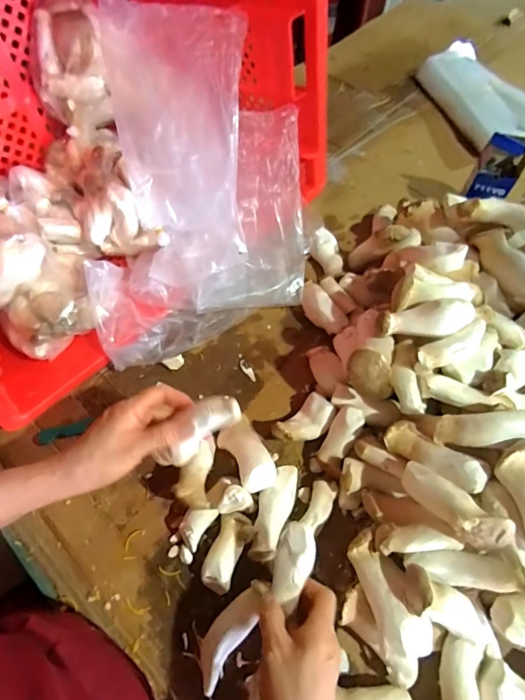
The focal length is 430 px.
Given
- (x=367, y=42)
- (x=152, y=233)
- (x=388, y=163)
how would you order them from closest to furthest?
(x=152, y=233)
(x=388, y=163)
(x=367, y=42)

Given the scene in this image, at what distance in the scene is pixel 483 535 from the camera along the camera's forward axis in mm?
379

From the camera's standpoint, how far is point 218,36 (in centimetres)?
56.0

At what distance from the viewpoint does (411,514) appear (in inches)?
17.60

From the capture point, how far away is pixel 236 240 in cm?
59.8

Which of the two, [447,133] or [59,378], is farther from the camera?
[447,133]

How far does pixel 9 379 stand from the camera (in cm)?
56.7

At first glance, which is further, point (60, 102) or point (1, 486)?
point (60, 102)

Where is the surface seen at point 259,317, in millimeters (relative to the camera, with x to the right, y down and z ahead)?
(-4, -47, 641)

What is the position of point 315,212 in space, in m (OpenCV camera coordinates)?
(0.094, -0.243, 0.767)

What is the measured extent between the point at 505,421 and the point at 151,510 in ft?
1.297

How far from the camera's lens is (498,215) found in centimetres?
58.8

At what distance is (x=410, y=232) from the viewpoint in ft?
1.964

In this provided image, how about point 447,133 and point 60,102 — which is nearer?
point 60,102

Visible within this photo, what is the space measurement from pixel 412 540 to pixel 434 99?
0.947 meters

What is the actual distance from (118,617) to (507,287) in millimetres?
621

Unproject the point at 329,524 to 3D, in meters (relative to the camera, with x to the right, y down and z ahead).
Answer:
(0.079, 0.205, 0.498)

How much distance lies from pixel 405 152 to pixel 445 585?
759 millimetres

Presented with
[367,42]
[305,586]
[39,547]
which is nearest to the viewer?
[305,586]

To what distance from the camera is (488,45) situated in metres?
1.080

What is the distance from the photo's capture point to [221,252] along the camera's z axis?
0.601 meters

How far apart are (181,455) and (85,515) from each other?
17.9cm

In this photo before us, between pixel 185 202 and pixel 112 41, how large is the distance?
9.15 inches
